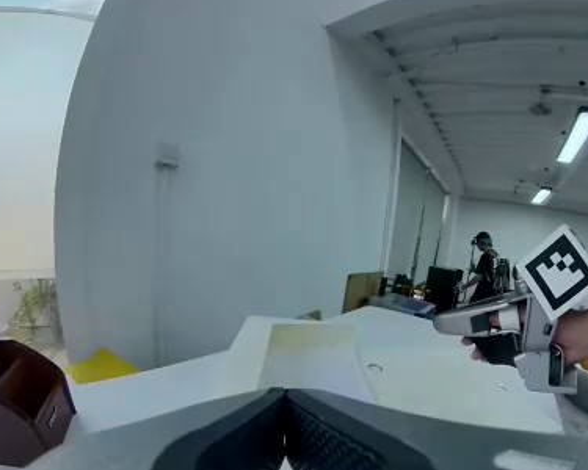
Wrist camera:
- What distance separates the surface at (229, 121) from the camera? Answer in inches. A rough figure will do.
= 39
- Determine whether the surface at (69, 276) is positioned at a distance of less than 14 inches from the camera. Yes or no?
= No.
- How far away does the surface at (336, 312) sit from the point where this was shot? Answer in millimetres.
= 1732
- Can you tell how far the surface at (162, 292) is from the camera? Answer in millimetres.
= 824
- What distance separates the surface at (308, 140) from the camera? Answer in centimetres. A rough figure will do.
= 134
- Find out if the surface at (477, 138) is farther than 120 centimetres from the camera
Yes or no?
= Yes.
